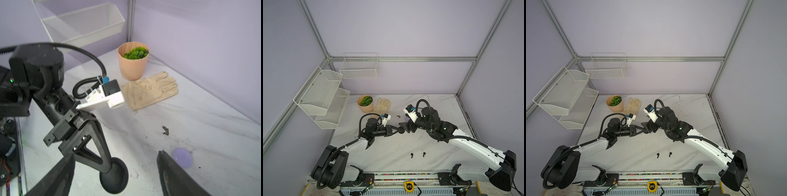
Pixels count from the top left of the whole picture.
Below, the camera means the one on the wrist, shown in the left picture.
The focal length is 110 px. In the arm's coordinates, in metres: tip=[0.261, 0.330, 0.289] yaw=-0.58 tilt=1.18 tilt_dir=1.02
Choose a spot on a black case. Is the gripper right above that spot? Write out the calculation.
Black case: pixel (114, 176)
Where the gripper would land: (117, 175)
Gap right in the picture ≈ -0.006 m
Gap up in the picture ≈ -0.002 m
Picture right, in the arm's axes = (cos(yaw), sin(yaw)) = (cos(-0.58), sin(-0.58)) = (0.836, -0.548)
Picture up, in the arm's axes = (-sin(yaw), cos(yaw)) = (0.548, 0.836)
Move = gap right × picture right + gap up × picture up = -0.006 × (0.836, -0.548) + (-0.002) × (0.548, 0.836) = (-0.006, 0.002) m
Goal = tip + move = (0.261, 0.330) + (-0.006, 0.002) = (0.255, 0.332) m
Distance to move = √((-0.006)² + 0.002²) = 0.006 m
Lined up (within 0.02 m)? 0.006 < 0.02, so yes
